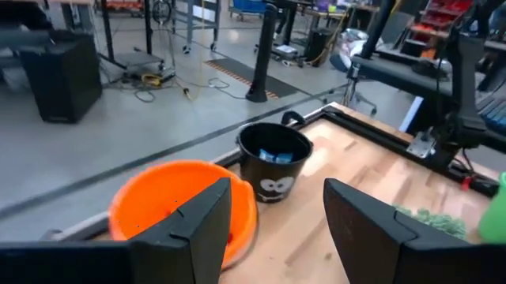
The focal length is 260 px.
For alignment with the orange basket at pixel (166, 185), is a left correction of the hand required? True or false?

true

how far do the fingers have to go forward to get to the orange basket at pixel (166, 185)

23.0 centimetres

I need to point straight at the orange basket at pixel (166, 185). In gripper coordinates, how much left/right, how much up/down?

13.9 centimetres to the left, then 12.7 centimetres down

